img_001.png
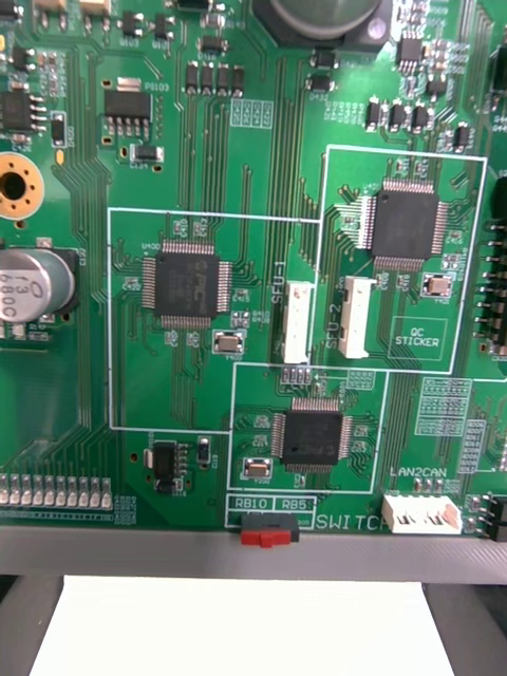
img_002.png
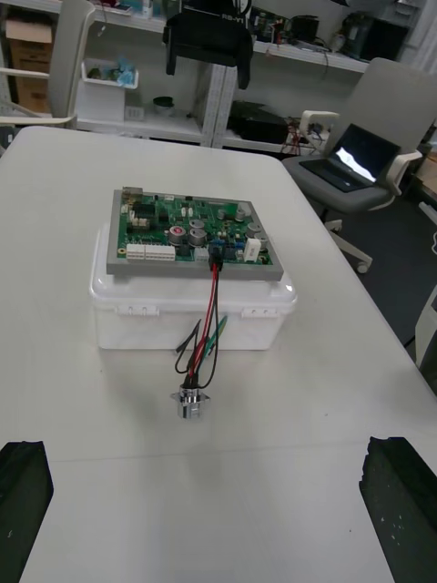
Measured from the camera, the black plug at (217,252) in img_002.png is 38.4 cm away.
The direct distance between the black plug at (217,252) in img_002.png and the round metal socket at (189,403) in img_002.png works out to 15.9 cm.
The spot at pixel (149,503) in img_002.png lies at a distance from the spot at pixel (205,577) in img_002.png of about 7.6 cm.
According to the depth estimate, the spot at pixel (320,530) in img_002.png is 34.1 cm from the camera.
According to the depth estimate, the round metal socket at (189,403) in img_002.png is 36.0 cm from the camera.
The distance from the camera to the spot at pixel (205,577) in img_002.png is 29.8 cm.
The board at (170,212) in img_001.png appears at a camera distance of 6.3 cm.
